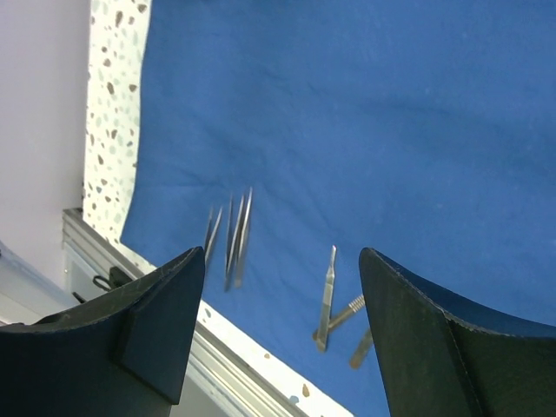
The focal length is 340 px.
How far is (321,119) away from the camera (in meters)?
0.33

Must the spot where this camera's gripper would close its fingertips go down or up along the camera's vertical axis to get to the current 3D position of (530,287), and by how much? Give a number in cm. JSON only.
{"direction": "down", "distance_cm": 3.7}

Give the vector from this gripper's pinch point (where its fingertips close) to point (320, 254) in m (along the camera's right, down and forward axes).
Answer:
(0.038, 0.025, 0.206)

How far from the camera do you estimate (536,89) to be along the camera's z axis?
23.0 cm

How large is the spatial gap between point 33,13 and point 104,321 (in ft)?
2.18

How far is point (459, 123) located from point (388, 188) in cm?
7.5

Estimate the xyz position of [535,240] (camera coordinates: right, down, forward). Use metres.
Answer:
(0.182, 0.019, 0.246)

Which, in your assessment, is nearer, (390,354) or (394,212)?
(390,354)

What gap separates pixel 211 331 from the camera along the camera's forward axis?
0.50 meters

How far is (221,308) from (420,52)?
0.37m

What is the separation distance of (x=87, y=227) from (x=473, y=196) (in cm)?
67.4

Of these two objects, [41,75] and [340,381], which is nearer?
[340,381]

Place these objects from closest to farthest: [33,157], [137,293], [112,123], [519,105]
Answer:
1. [137,293]
2. [519,105]
3. [112,123]
4. [33,157]

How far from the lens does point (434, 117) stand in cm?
27.0

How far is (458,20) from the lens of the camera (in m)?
0.25

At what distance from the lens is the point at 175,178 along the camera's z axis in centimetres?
46.6

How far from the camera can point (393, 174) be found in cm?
29.7

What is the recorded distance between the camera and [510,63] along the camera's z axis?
23.6cm

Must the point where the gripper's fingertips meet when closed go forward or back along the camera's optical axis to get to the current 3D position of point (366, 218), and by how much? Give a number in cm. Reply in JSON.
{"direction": "forward", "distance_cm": 17.0}

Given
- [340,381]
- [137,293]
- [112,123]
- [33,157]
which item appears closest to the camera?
[137,293]

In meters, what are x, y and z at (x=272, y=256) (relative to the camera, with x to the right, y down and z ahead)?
(-0.014, 0.049, 0.394)

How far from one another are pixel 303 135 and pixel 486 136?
0.528ft

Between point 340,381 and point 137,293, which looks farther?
point 340,381

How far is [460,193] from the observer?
269 mm

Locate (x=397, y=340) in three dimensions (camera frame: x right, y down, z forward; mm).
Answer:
(33, 37, 100)

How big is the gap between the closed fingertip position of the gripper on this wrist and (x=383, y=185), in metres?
0.18

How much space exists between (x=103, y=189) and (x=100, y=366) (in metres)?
0.62
